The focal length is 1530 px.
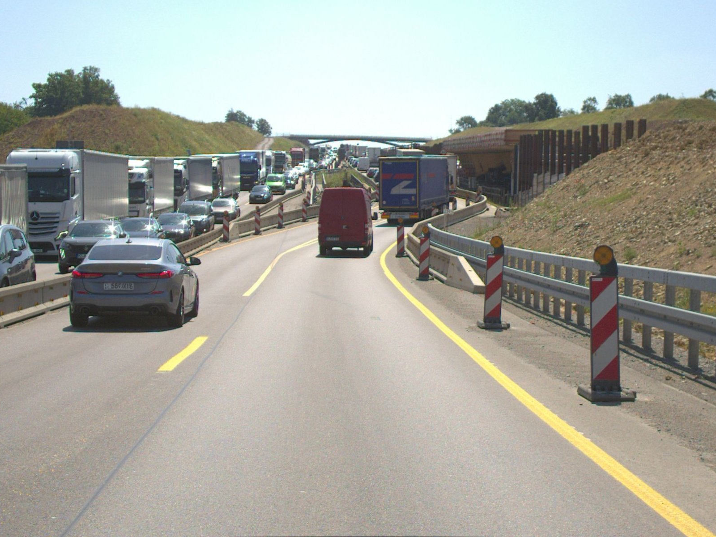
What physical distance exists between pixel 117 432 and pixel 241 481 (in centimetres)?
267

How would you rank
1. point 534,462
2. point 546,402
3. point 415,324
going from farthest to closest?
point 415,324 > point 546,402 > point 534,462

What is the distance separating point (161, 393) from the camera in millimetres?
15078

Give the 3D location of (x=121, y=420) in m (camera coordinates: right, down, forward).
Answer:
(-2.00, 1.28, 13.01)

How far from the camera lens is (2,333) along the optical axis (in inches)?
903

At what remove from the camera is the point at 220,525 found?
27.1ft

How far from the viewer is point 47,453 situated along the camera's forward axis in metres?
10.8

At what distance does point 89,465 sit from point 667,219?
124 ft

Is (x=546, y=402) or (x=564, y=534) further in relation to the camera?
(x=546, y=402)

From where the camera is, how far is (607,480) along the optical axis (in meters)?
10.1

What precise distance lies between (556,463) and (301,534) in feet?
10.6

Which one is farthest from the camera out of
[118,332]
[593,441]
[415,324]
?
[415,324]

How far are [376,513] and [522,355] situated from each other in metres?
11.7

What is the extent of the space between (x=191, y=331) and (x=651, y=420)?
11.3 metres

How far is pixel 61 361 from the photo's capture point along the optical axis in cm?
1838

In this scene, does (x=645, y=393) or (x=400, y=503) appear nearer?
(x=400, y=503)

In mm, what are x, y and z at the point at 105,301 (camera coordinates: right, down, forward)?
(-3773, 485, 22913)

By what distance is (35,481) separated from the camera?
31.6ft

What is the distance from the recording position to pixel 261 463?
1059cm

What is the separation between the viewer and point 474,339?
74.5 feet

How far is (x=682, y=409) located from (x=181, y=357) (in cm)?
715

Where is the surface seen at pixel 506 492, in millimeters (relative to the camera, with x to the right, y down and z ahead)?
(929, 1387, 9588)
